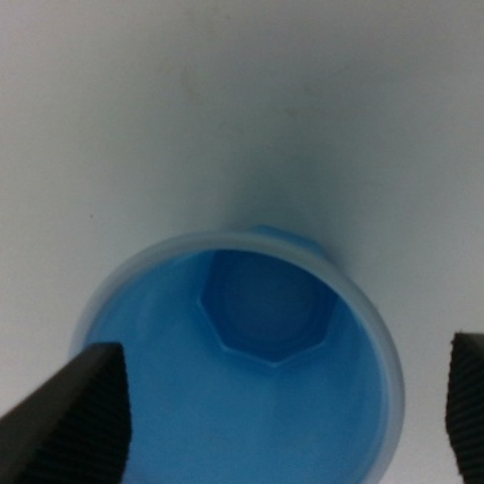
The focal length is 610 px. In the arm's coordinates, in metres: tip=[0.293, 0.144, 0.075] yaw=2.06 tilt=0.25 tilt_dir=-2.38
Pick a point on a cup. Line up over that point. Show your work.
Cup: at (238, 362)
Spot straight below the gripper: (300, 321)
Offset right in the picture: about -0.019 m
Offset up in the picture: about -0.012 m
Picture right, in the arm's axes = (cos(yaw), sin(yaw)) = (cos(2.06), sin(2.06)) = (-0.470, 0.883)
Picture up, in the arm's axes = (-sin(yaw), cos(yaw)) = (-0.883, -0.470)
Move = offset right * picture right + offset up * picture up = -0.019 * (-0.470, 0.883) + (-0.012) * (-0.883, -0.470) = (0.020, -0.011) m
Goal = tip + move = (0.293, 0.144) + (0.020, -0.011) = (0.313, 0.133) m
Length of the move = sqrt(0.020^2 + (-0.011)^2) = 0.023 m
Lined up already (within 0.02 m)? 0.023 >= 0.02, so no
